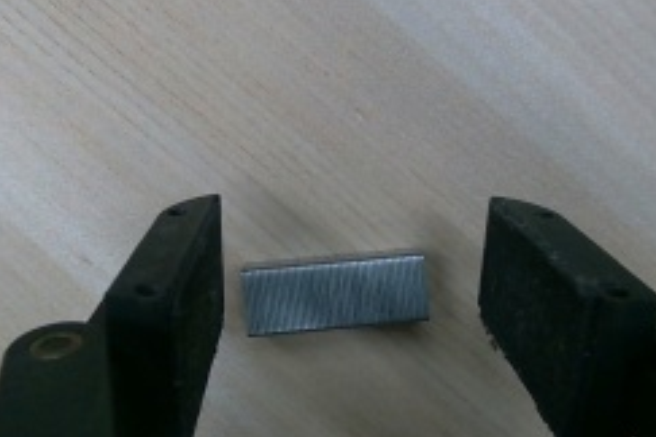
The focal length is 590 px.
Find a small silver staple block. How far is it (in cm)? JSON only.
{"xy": [341, 292], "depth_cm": 10.8}
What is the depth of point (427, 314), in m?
0.11
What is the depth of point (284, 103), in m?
0.12
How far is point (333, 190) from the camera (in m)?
0.12
